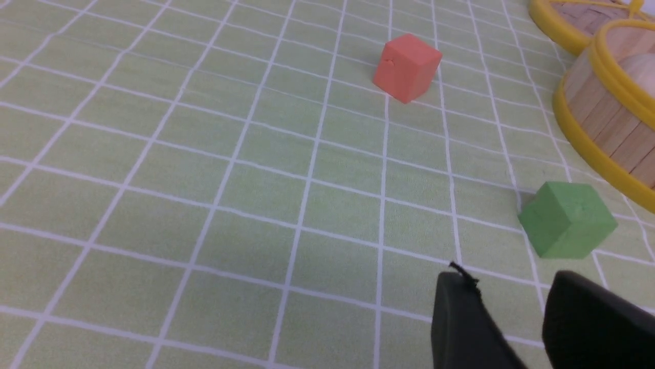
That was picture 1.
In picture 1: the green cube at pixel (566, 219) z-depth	26.9 centimeters
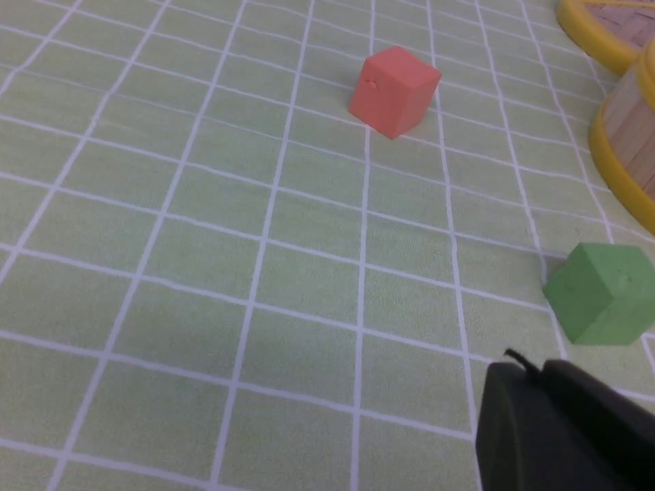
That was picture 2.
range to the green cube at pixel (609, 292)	26.8 centimeters
